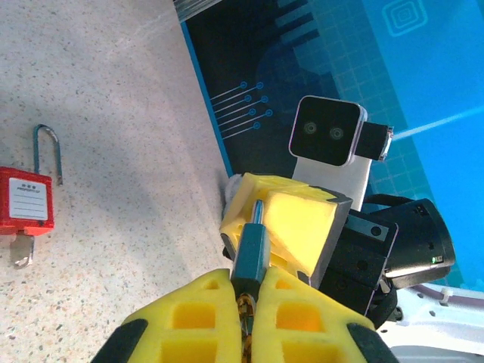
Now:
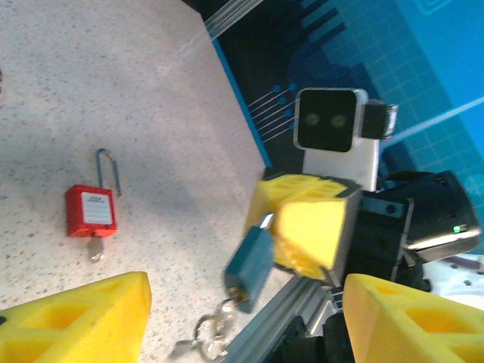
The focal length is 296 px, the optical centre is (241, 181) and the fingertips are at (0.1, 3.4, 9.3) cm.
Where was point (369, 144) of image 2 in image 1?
[362, 162]
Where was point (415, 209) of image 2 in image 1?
[398, 234]
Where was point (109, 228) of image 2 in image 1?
[43, 225]
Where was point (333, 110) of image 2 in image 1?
[333, 121]
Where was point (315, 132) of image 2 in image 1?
[311, 141]
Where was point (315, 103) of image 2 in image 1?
[316, 112]
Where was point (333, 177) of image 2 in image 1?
[322, 187]
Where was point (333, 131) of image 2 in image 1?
[330, 143]
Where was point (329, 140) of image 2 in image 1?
[324, 151]
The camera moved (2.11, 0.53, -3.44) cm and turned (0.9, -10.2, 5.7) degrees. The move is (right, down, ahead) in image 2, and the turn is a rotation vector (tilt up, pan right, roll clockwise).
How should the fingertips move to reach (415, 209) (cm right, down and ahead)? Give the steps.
Match in image 1: (398, 234)
Lens distortion: small
Corrected for the turn = (398, 234) rotated by (-0.9, 10.2, -5.7) degrees = (480, 225)
Shift in x = 480 - 415 = 65 px
Pixels from centre = 480 - 241 = 239 px
Depth = (focal length * move right - pixels from centre * move ahead) / shift = (296 * 2.11 - 239 * (-3.44)) / 65 = (624.56 - (-822.16)) / 65 = 1446.72 / 65 = 22.3 cm
Right of the camera: about 13.3 cm
Down from the camera: about 2.1 cm
Offset = (right, down, depth) - fingertips = (13.3, 2.1, 22.3) - (0.1, 3.4, 9.3) = (13.2, -1.3, 13.0) cm
Between the fingers? no
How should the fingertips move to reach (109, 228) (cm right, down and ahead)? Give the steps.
Match in image 1: (43, 225)
Lens distortion: small
Corrected for the turn = (43, 225) rotated by (-0.9, 10.2, -5.7) degrees = (116, 241)
Shift in y = 241 - 228 = 13 px
Pixels from centre = 241 - 181 = 60 px
Depth = (focal length * move down - pixels from centre * move ahead) / shift = (296 * 0.53 - 60 * (-3.44)) / 13 = (156.88 - (-206.4)) / 13 = 363.28 / 13 = 27.9 cm
Right of the camera: about -12.6 cm
Down from the camera: about 4.5 cm
Offset = (right, down, depth) - fingertips = (-12.6, 4.5, 27.9) - (0.1, 3.4, 9.3) = (-12.7, 1.1, 18.6) cm
Between the fingers? no
